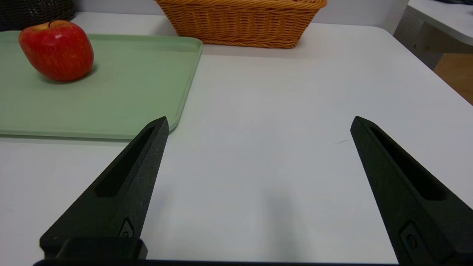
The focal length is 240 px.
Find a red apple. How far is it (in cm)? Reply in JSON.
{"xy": [54, 43], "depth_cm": 29.7}
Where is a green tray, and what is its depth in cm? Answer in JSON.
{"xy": [132, 91], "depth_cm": 32.8}
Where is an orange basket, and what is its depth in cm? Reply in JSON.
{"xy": [258, 23], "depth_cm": 40.9}
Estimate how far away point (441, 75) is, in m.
1.789
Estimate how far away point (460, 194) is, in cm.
22.4
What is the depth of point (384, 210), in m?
0.089
